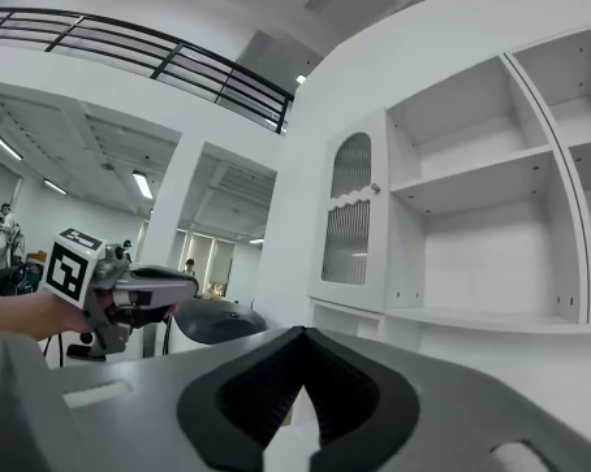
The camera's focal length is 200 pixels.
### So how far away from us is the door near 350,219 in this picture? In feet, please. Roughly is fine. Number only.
2

